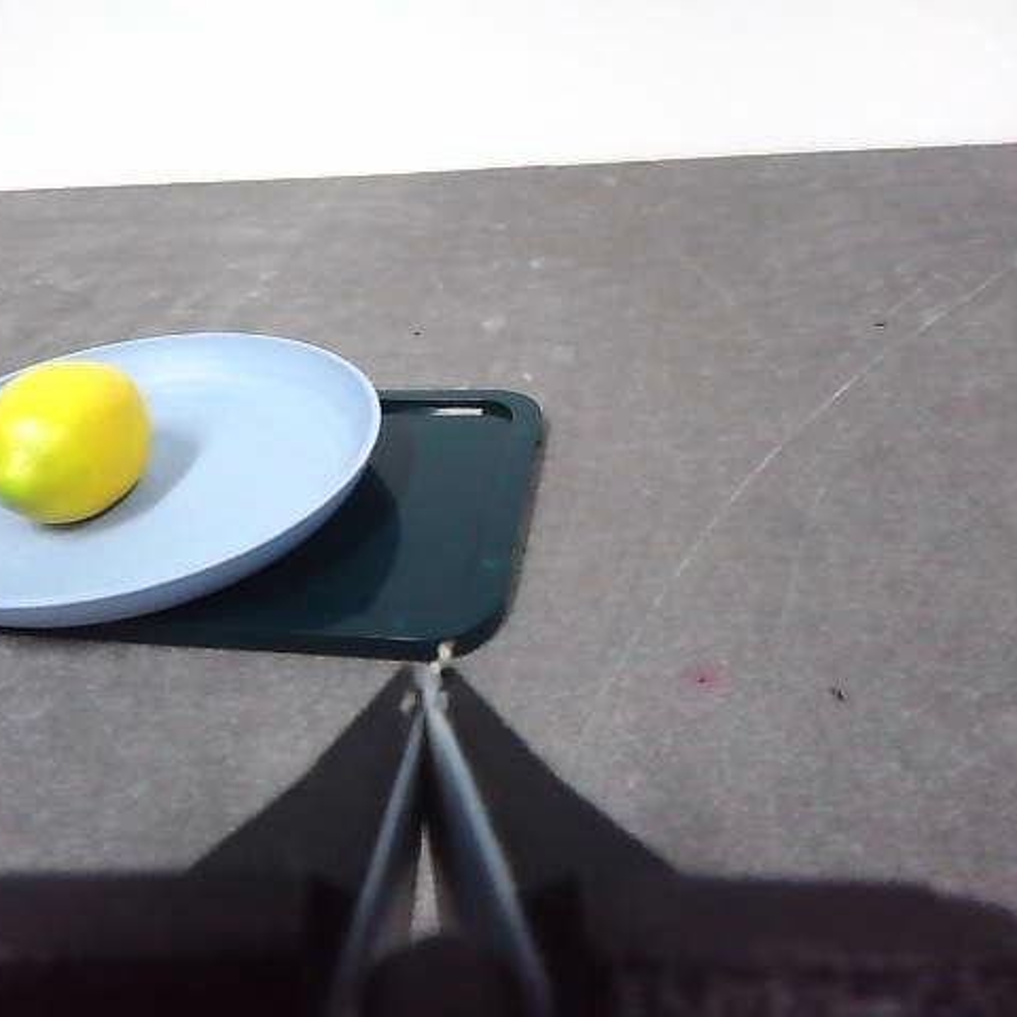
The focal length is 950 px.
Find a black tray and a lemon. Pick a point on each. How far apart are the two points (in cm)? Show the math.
Black tray: pixel (405, 573), depth ≈ 33.1 cm
Lemon: pixel (62, 443), depth ≈ 33.5 cm
Offset across the image ≈ 12.8 cm
Depth offset = 33.5 - 33.1 = 0.4 cm
Straight-line distance = √(offset across the image² + depth offset²) = √(12.8² + 0.4²) = 12.8 cm
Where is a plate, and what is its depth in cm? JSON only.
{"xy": [265, 422], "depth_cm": 40.8}
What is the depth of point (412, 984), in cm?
10.3
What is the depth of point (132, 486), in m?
0.382
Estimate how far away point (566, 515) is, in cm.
35.6
